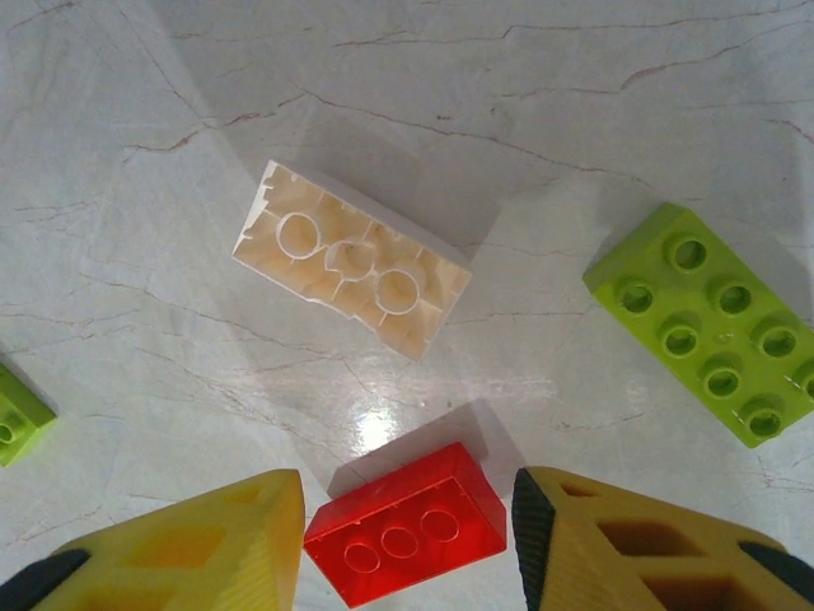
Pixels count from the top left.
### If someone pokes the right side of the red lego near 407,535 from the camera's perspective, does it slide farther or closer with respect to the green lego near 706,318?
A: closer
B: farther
B

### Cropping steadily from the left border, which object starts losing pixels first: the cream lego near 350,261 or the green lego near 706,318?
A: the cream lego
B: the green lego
A

